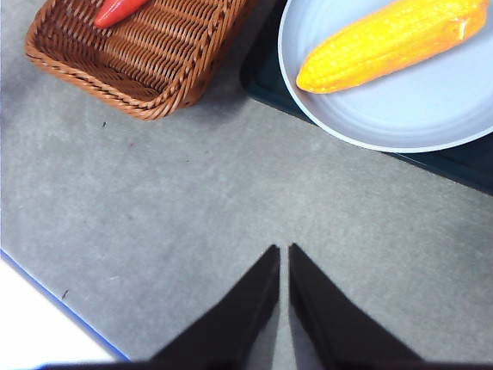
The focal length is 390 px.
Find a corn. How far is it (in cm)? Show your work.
Pixel: (436, 17)
Endpoints: (378, 11), (405, 67)
Span in pixels = sqrt((405 - 378)^2 + (67 - 11)^2) = 62 px
True span ≈ 4.3 cm
Distance = focal length * true span / span in pixels = 390 * 4.3 / 62 = 27.0 cm
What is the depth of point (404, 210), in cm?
27.3
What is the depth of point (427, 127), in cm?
27.7
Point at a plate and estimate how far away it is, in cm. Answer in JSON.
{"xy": [453, 98], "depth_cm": 27.9}
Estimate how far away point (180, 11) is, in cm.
38.4
